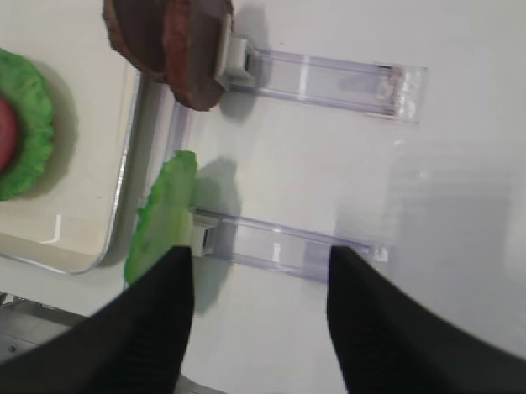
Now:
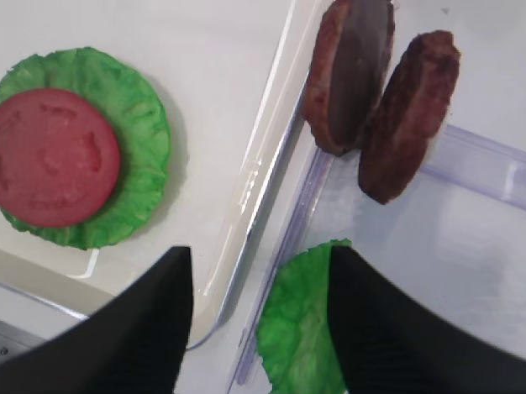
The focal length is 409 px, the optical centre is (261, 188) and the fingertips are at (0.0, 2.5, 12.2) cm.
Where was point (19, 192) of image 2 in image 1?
out of view
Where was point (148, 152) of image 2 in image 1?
[36, 115]
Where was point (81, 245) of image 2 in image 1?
out of view
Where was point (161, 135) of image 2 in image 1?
[45, 100]
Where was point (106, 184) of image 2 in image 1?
[5, 145]
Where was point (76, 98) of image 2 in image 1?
out of view
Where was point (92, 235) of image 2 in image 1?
[5, 189]
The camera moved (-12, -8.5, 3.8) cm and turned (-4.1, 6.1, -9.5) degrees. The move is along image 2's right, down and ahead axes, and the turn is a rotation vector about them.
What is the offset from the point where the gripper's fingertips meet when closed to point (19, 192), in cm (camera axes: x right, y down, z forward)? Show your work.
Same point in image 1: out of view, so can't triangulate
Depth ≈ 24.3 cm
Right of the camera ≈ -14.2 cm
Down from the camera ≈ 0.3 cm
Offset = (right, down, depth) - fingertips = (-14.2, 0.3, 24.3) - (0.0, 2.5, 12.2) = (-14.2, -2.2, 12.1) cm
Would the fingertips close on that exact spot? no
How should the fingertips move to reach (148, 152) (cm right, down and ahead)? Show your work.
Same point in image 1: (36, 115)
Lens distortion: small
Without the rotation = (36, 115) rotated by (4.1, -6.1, 9.5) degrees = (-10, 35)
Disparity in x = -10 - 148 = -158 px
Pixels from centre = -10 - 261 = -271 px
Depth = (focal length * move right - pixels from centre * move ahead) / disparity = (409 * (-12) - (-271) * 3.8) / (-158) = (-4908 - (-1029.8)) / (-158) = -3878.2 / (-158) = 24.5 cm
Right of the camera = (x - centre x) * depth / focal length = (148 - 261) * 24.5 / 409 = -6.8 cm
Down from the camera = (y - centre y) * depth / focal length = (152 - 188) * 24.5 / 409 = -2.2 cm
Offset = (right, down, depth) - fingertips = (-6.8, -2.2, 24.5) - (0.0, 2.5, 12.2) = (-6.8, -4.7, 12.3) cm
Would the fingertips close on that exact spot? no
